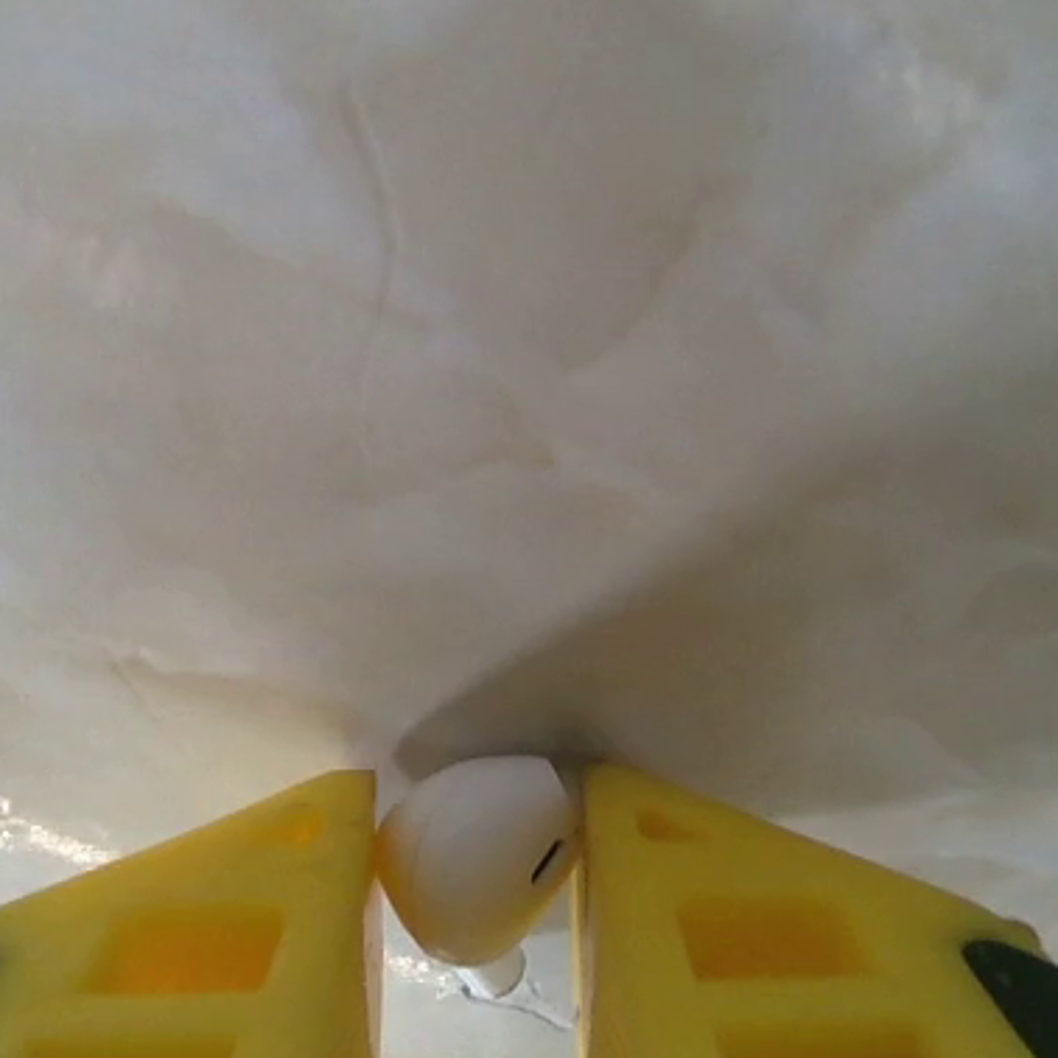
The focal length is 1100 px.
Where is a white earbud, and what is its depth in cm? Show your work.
Location: (477, 849)
Opposite edges: (417, 944), (552, 769)
Apparent size = √((552 − 417)² + (944 − 769)²) = 221 px
Actual size ≈ 1.7 cm
Depth = focal length × actual size / apparent size = 1100 × 1.7 / 221 = 8.5 cm
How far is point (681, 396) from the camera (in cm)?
6.9
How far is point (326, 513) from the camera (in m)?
0.07
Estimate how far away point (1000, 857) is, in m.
0.10
